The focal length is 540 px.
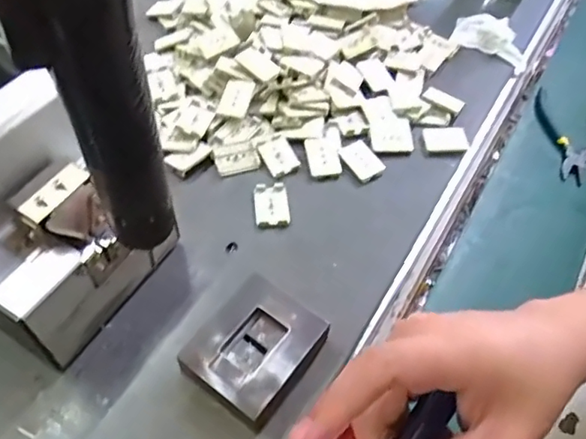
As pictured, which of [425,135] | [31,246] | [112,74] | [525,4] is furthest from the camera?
[525,4]

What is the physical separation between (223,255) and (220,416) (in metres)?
0.122

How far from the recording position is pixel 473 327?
0.247 m

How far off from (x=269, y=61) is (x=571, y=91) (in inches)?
13.65

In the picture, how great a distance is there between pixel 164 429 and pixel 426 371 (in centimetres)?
20.2

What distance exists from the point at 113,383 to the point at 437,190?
0.299 m

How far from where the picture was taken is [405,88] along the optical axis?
52.2 centimetres

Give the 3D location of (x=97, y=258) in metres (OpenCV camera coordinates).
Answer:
(-0.121, 0.024, 0.333)

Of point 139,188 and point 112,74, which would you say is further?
point 139,188

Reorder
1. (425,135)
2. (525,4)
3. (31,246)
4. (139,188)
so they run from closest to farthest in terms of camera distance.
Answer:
(139,188) → (31,246) → (425,135) → (525,4)

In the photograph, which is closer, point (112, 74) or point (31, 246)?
point (112, 74)

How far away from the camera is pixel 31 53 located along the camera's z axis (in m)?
0.188

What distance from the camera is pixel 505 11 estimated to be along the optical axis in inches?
26.10

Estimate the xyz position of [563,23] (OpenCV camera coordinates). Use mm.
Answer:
(343, -250, 687)

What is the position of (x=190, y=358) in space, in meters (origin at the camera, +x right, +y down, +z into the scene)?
(-0.065, 0.088, 0.344)

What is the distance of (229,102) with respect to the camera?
484mm

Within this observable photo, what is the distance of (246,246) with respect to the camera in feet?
1.404

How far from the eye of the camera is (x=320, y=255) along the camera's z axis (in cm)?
42.4

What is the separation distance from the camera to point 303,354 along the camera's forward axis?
1.150ft

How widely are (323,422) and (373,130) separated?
1.085ft

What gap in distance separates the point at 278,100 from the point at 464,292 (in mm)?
236

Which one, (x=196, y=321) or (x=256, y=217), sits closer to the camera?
(x=196, y=321)

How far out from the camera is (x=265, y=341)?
1.196 ft
